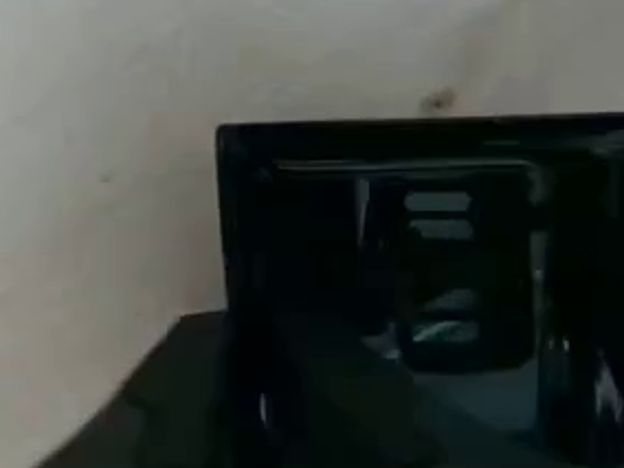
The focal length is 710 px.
From the viewpoint of this photo, the square plate at (497,238) is 10 cm away.
From the viewpoint of this photo, the spot at (411,398) is 8 cm away.
From the viewpoint of this photo, the spot at (521,381) is 10 cm away.
From the viewpoint of this photo, the spot at (556,308) is 10 cm away.
From the viewpoint of this photo, the spot at (80,31) is 10 cm away.
From the viewpoint of this photo, the spot at (350,299) is 10 cm away.
